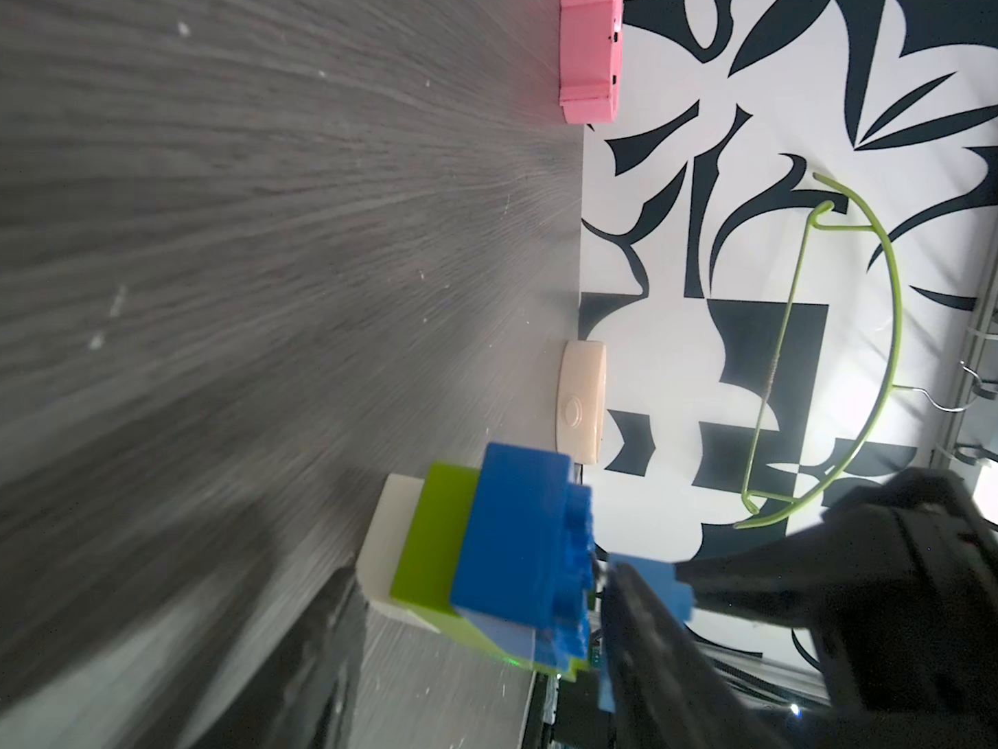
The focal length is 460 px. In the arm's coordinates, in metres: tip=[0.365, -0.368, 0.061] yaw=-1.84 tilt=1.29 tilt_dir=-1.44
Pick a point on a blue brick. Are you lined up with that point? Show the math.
Blue brick: at (525, 581)
Spot straight below the gripper: (476, 592)
Offset right in the picture ≈ 0.002 m
Offset up in the picture ≈ 0.004 m
Picture right, in the arm's axes = (cos(yaw), sin(yaw)) = (cos(-1.84), sin(-1.84)) = (-0.266, -0.964)
Picture up, in the arm's axes = (-sin(yaw), cos(yaw)) = (0.964, -0.266)
Move = offset right · picture right + offset up · picture up = 0.002 · (-0.266, -0.964) + 0.004 · (0.964, -0.266) = (0.003, -0.003) m
New position = tip + move = (0.365, -0.368) + (0.003, -0.003) = (0.368, -0.371) m
Length of the move = √(0.003² + (-0.003)²) = 0.004 m
Lined up (within 0.02 m)? 0.004 < 0.02, so yes
